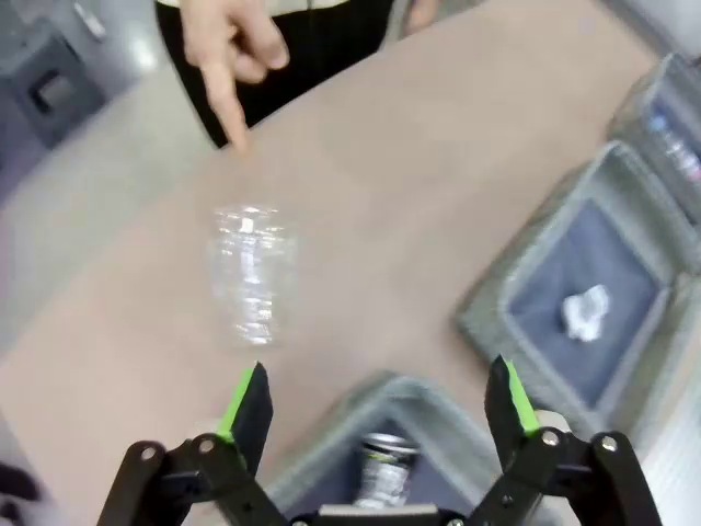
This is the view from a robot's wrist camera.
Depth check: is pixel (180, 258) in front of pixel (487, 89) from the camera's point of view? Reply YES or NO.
YES.
